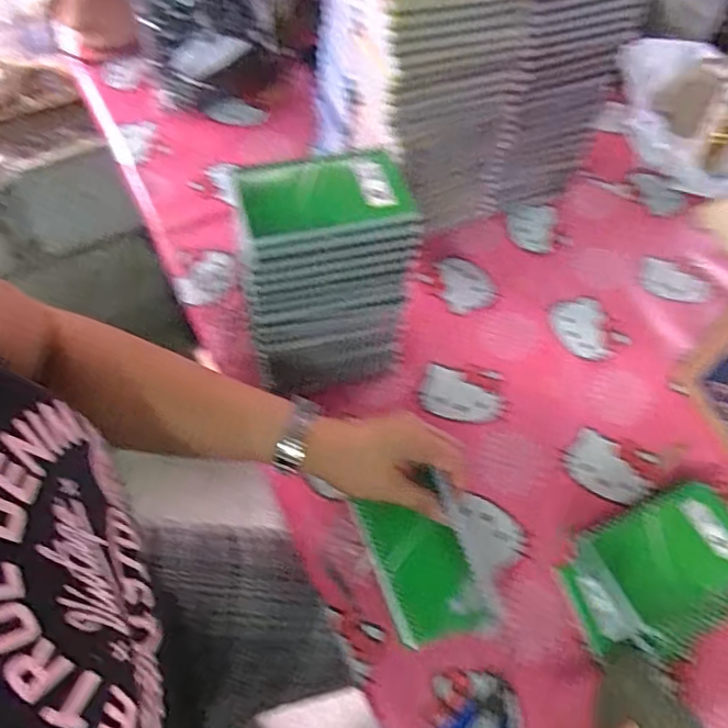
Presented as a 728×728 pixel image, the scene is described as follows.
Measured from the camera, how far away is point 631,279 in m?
0.75

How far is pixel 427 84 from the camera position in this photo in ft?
1.98

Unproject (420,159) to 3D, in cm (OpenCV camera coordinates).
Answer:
(5.9, -21.6, 68.0)

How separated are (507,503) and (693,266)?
394mm

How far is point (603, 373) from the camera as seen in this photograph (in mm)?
679

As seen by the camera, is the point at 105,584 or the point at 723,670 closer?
the point at 105,584

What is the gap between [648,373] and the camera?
680mm

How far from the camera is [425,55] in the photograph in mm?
578

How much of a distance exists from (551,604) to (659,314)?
14.37 inches

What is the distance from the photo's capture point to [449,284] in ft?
2.40

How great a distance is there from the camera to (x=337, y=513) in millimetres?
569

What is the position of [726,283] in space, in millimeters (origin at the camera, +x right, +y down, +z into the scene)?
(422, -93, 740)

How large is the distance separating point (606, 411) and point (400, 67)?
15.25 inches

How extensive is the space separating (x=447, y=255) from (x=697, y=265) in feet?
0.98

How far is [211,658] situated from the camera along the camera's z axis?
20.34 inches

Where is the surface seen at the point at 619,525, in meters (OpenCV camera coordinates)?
(0.217, 0.137, 0.537)

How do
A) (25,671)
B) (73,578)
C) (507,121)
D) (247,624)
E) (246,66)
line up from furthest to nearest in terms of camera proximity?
(246,66) → (507,121) → (247,624) → (73,578) → (25,671)

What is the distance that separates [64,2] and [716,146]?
35.65 inches

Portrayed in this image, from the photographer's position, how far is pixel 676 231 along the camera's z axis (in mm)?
793

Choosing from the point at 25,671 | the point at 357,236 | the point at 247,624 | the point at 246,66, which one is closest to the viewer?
the point at 25,671

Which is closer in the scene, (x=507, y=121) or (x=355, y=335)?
(x=355, y=335)

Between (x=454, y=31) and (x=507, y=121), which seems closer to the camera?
(x=454, y=31)

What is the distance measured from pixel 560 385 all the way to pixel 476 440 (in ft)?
0.38
